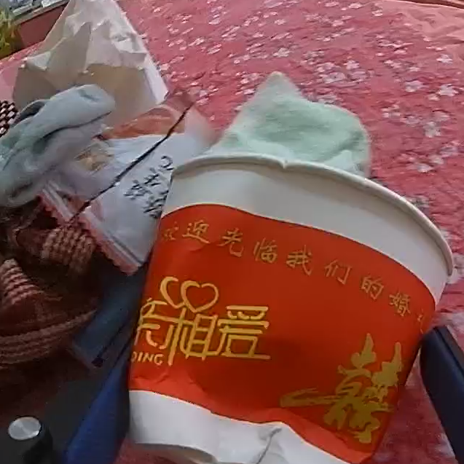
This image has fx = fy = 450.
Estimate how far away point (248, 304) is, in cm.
10.3
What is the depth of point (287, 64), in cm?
27.0
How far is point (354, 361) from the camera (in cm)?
9.9
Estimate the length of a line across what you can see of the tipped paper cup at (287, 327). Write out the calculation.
Physical span ≈ 6.9 cm
Edge pixels: (145, 285), (411, 365)
Apparent span = √((411 - 145)² + (365 - 285)²) = 278 px
